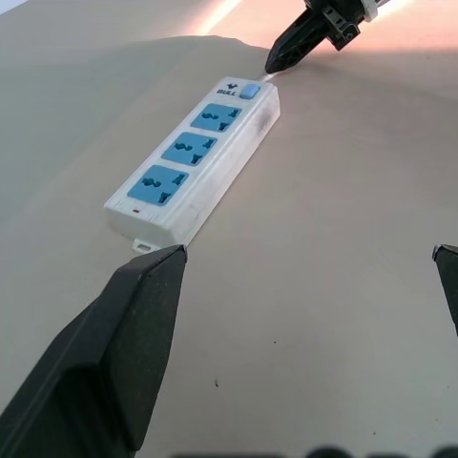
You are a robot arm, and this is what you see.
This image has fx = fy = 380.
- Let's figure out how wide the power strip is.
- The estimated width of the power strip is 2.4 inches.
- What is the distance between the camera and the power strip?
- The power strip lies at roughly 9.9 inches from the camera.
